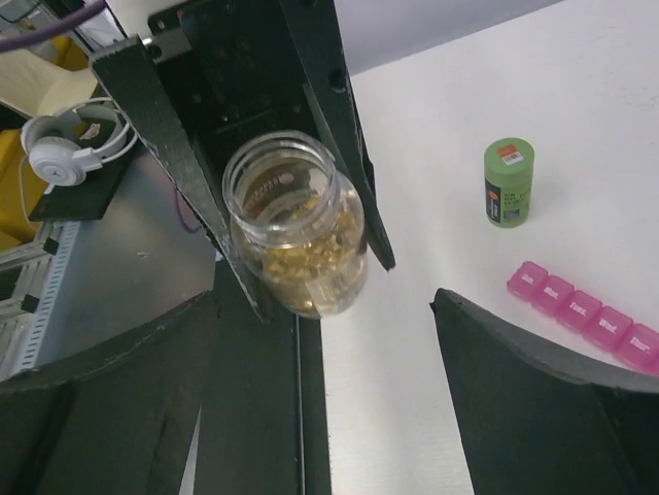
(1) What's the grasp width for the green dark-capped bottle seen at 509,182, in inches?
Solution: 1.8 in
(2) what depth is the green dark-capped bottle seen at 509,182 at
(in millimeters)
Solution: 417 mm
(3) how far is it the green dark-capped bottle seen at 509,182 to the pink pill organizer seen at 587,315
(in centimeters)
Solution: 15.3 cm
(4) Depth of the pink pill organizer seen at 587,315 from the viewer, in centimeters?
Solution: 39.3 cm
